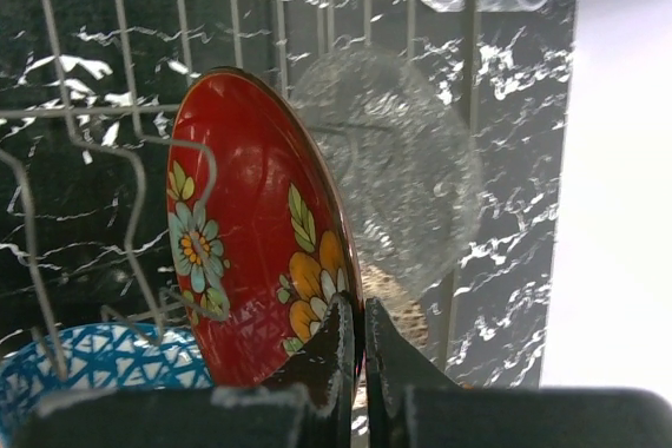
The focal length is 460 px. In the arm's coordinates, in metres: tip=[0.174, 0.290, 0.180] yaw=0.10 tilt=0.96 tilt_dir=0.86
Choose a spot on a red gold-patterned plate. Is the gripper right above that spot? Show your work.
Red gold-patterned plate: at (272, 256)
Going straight down, the gripper lands at: (287, 273)
Error right in the image ~ 0.000 m
Error up in the image ~ 0.005 m
Image right, in the arm's axes = (cos(yaw), sin(yaw)) = (cos(0.10), sin(0.10)) = (0.995, 0.100)
Image up, in the arm's axes = (-sin(yaw), cos(yaw)) = (-0.100, 0.995)
Move = error right * image right + error up * image up = 0.000 * (0.995, 0.100) + 0.005 * (-0.100, 0.995) = (-0.001, 0.005) m
New position = tip + move = (0.174, 0.290) + (-0.001, 0.005) = (0.173, 0.295) m
Distance to move = sqrt((-0.001)**2 + 0.005**2) = 0.005 m
Lined up (within 0.02 m)? 0.005 < 0.02, so yes
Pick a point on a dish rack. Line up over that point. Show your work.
Dish rack: at (160, 311)
Going straight down, the gripper lands at: (287, 273)
Error right in the image ~ 0.000 m
Error up in the image ~ -0.056 m
Image right, in the arm's axes = (cos(yaw), sin(yaw)) = (cos(0.10), sin(0.10)) = (0.995, 0.100)
Image up, in the arm's axes = (-sin(yaw), cos(yaw)) = (-0.100, 0.995)
Move = error right * image right + error up * image up = 0.000 * (0.995, 0.100) + (-0.056) * (-0.100, 0.995) = (0.006, -0.056) m
New position = tip + move = (0.174, 0.290) + (0.006, -0.056) = (0.180, 0.234) m
Distance to move = sqrt(0.006**2 + (-0.056)**2) = 0.056 m
Lined up before moving (within 0.02 m)? 0.056 >= 0.02, so no
